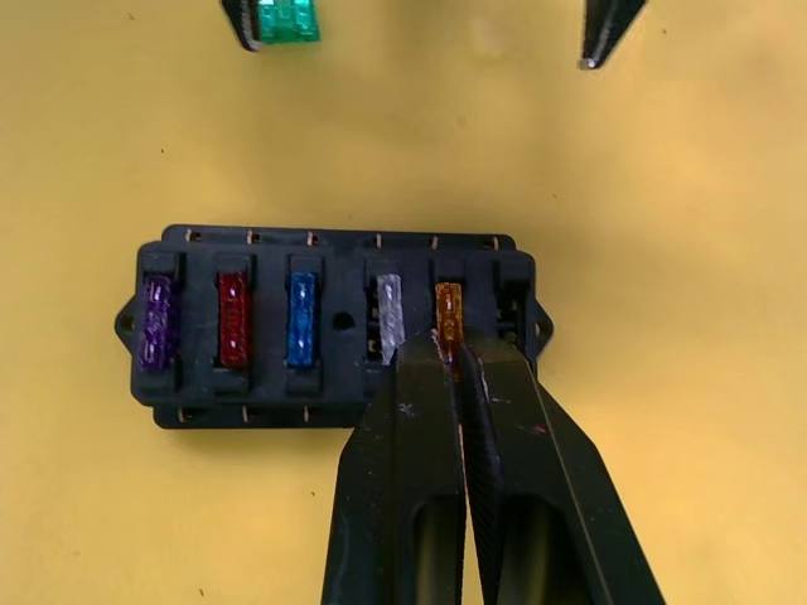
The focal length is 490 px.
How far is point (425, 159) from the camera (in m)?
0.142
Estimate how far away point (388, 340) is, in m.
0.108
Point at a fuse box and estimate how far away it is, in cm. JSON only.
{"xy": [254, 328], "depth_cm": 10.9}
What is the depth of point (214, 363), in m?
0.106
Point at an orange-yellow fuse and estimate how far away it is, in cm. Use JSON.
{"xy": [449, 293], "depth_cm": 10.5}
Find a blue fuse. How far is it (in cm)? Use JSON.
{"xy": [304, 282], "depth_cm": 10.8}
